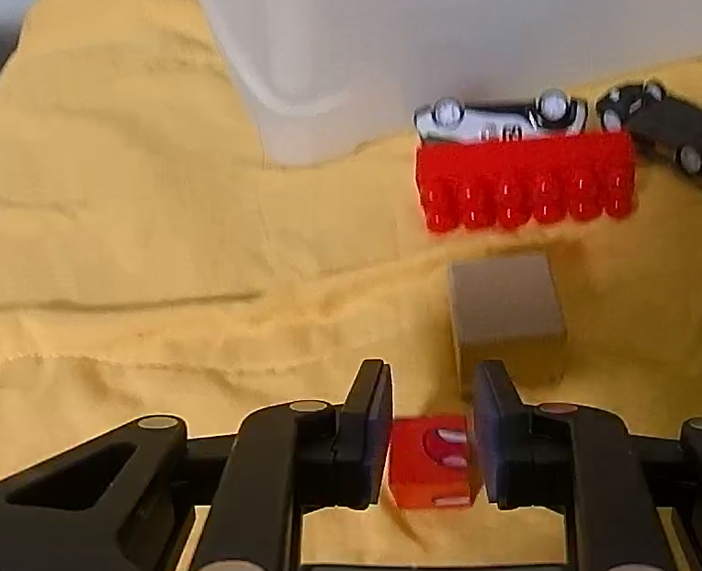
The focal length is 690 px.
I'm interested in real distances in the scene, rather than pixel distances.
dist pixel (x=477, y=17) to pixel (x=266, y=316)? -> 13.2 cm
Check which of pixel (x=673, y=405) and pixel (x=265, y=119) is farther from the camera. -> pixel (x=265, y=119)
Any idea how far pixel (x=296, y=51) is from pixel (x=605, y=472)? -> 19.4 cm
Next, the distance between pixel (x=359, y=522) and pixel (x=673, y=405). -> 9.6 cm
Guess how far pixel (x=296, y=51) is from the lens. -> 23.5 cm
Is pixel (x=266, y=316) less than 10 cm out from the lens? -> no
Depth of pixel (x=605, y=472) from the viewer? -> 8.2 cm
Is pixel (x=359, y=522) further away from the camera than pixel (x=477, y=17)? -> no
